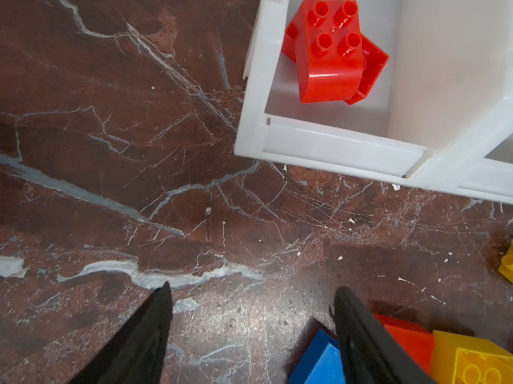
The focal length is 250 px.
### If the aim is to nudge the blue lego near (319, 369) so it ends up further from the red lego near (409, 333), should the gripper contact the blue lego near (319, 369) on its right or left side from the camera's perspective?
right

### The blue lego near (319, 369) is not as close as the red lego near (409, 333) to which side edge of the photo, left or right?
right

